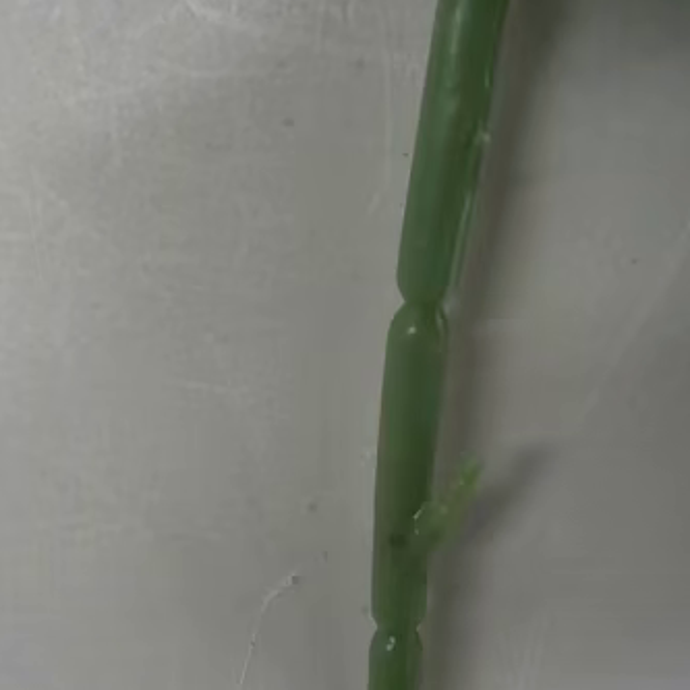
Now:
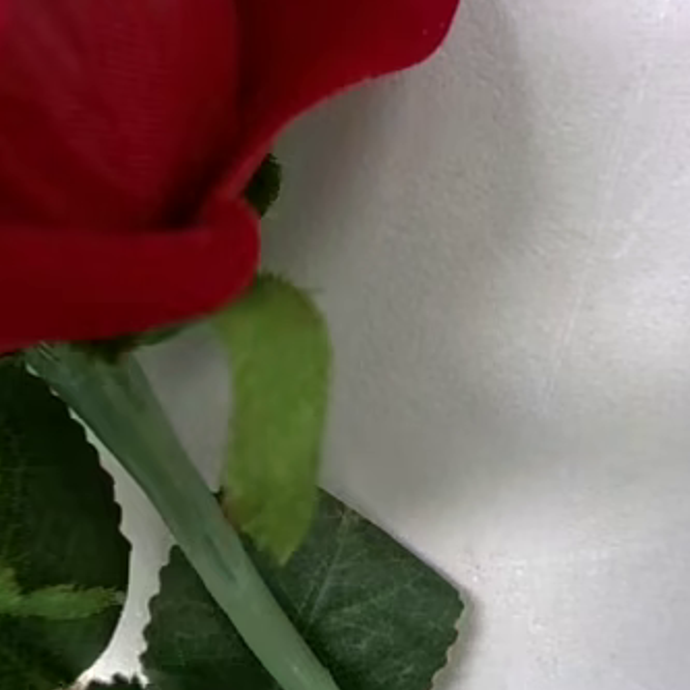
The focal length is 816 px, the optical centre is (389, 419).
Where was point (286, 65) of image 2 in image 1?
out of view
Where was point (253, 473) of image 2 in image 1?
out of view
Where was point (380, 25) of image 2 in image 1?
out of view
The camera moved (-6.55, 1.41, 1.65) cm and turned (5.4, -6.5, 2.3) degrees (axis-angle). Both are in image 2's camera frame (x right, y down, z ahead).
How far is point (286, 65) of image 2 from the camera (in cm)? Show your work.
Match in image 1: out of view, so can't triangulate
Depth ≈ 7.3 cm
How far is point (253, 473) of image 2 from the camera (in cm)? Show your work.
Match in image 1: out of view, so can't triangulate
Depth ≈ 8.9 cm
